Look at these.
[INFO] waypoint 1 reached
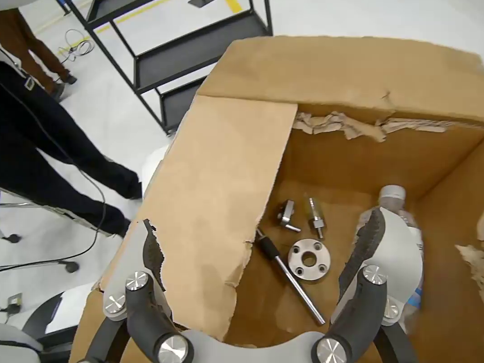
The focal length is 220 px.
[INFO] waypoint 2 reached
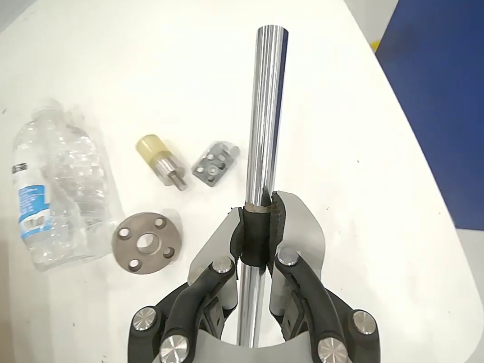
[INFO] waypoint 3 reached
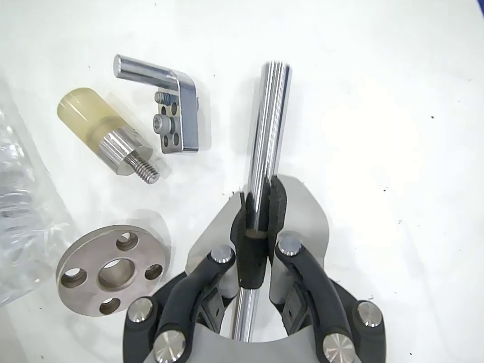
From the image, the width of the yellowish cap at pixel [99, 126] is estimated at 1.0 inches.
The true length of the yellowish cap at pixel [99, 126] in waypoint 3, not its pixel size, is 2.5 inches.
